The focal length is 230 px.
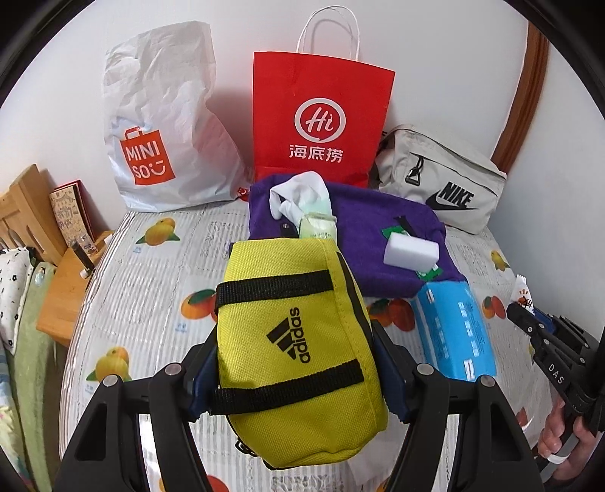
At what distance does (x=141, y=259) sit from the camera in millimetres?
317

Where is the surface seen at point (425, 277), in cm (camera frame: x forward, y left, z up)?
(34.1, -20.9, -2.5)

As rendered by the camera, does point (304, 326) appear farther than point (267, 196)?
No

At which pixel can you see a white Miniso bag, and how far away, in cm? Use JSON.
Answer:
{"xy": [163, 128], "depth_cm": 23.9}

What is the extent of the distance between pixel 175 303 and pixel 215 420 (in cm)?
16.2

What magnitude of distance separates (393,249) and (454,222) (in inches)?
10.35

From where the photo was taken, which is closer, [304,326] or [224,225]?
[304,326]

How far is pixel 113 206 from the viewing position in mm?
527

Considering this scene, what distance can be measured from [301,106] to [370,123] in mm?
120

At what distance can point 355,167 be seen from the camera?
404 millimetres

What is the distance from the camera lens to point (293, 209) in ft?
1.174

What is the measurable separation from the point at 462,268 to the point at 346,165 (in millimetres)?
305

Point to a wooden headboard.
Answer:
(30, 211)

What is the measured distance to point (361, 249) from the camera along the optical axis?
14.58 inches

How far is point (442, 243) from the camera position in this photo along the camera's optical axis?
0.370 metres

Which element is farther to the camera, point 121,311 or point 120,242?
point 120,242

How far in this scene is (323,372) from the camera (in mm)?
86

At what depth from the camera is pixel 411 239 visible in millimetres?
318

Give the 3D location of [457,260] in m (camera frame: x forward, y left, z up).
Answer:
(0.390, -0.321, 0.004)
